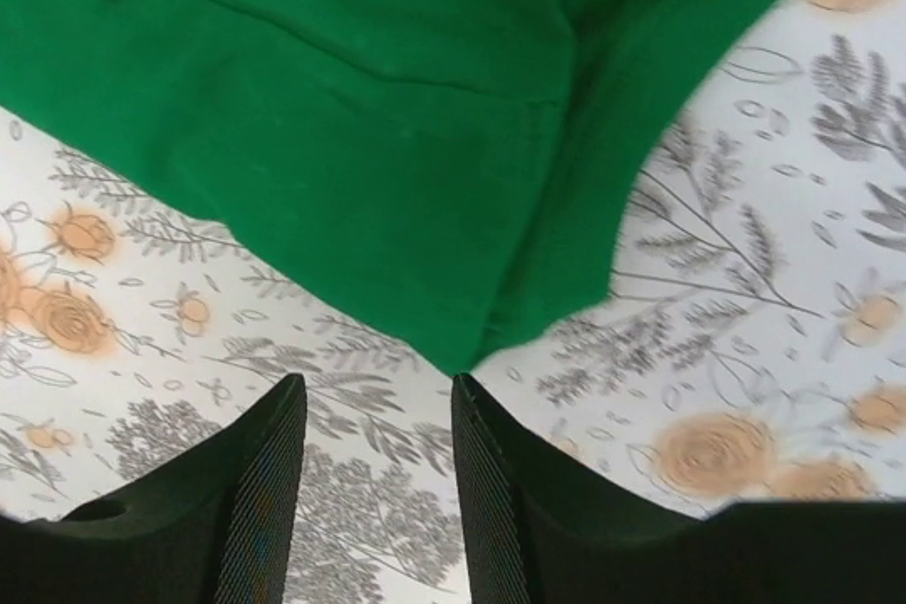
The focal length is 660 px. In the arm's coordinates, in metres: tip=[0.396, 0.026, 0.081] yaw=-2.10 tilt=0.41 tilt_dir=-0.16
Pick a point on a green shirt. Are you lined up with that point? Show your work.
Green shirt: pixel (413, 89)
Where the gripper would land: (407, 280)
Gap right in the picture ≈ 0.000 m
Gap up in the picture ≈ 0.056 m
Picture right, in the arm's axes = (cos(yaw), sin(yaw)) = (cos(-2.10), sin(-2.10)) = (-0.505, -0.863)
Picture up, in the arm's axes = (-sin(yaw), cos(yaw)) = (0.863, -0.505)
Move = gap right × picture right + gap up × picture up = 0.000 × (-0.505, -0.863) + 0.056 × (0.863, -0.505) = (0.048, -0.028) m
Target = tip + move = (0.396, 0.026) + (0.048, -0.028) = (0.444, -0.002) m
Distance to move = √(0.048² + (-0.028)²) = 0.056 m
Lined up (within 0.02 m)? 0.056 ≥ 0.02, so no
